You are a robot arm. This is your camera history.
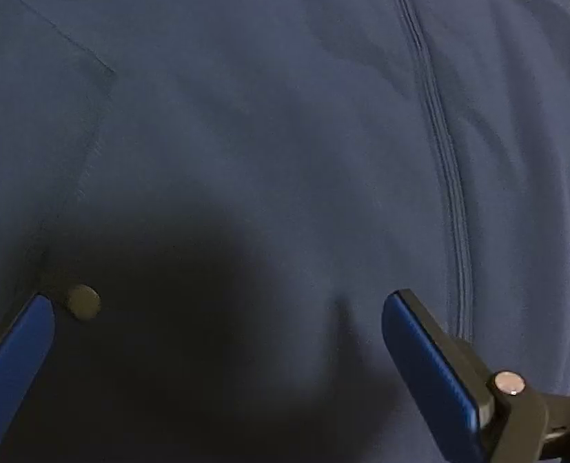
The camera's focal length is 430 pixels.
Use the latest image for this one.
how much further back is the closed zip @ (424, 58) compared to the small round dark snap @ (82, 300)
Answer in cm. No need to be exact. About 9 centimeters
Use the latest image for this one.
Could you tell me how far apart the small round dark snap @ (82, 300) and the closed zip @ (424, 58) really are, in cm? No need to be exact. About 20 centimeters
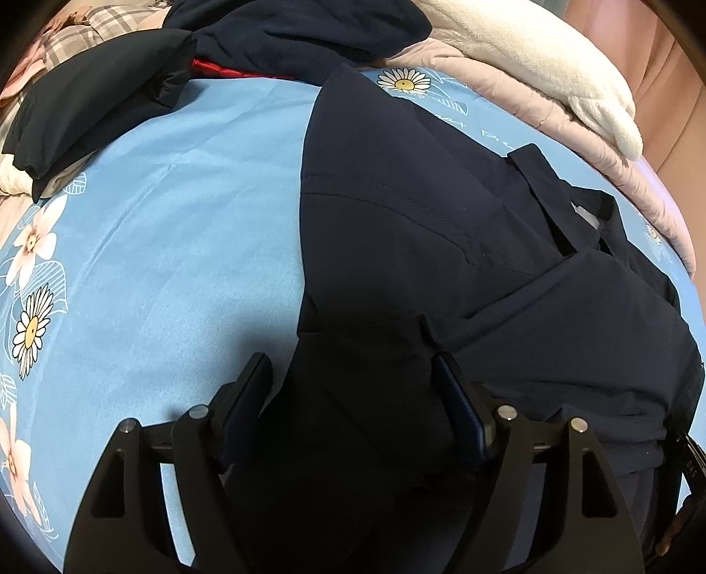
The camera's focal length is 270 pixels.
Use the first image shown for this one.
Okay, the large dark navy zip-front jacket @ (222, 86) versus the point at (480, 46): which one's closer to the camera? The large dark navy zip-front jacket @ (222, 86)
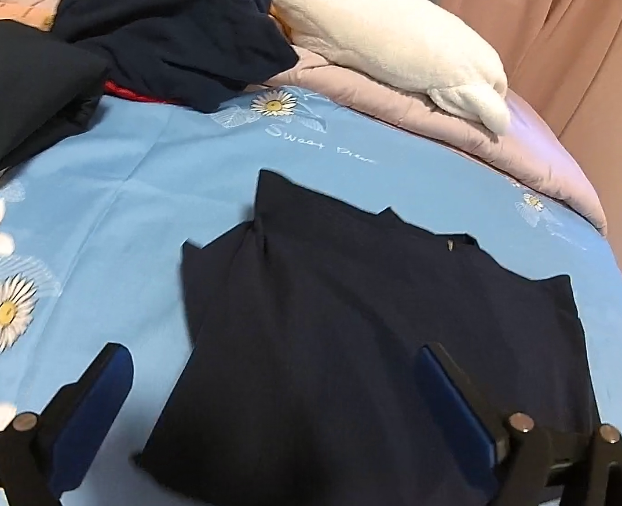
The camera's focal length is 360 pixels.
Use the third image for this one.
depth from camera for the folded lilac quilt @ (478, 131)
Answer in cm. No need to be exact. About 66 centimeters
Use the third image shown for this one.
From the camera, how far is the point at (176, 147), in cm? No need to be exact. About 40 centimeters
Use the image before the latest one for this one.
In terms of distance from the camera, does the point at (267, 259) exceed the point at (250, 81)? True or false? False
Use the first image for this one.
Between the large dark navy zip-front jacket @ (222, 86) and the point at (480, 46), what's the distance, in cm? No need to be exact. About 17 centimeters
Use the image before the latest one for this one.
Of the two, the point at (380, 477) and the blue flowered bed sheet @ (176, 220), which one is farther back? The blue flowered bed sheet @ (176, 220)
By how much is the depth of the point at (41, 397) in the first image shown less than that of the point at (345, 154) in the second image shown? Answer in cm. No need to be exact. 3 centimeters
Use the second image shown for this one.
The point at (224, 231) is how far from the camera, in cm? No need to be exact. About 14 centimeters
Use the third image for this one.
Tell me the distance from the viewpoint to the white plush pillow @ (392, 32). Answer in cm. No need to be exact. About 54 centimeters
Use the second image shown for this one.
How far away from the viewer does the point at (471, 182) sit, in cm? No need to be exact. About 15 centimeters
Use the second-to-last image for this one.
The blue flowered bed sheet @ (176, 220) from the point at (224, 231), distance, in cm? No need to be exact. About 4 centimeters
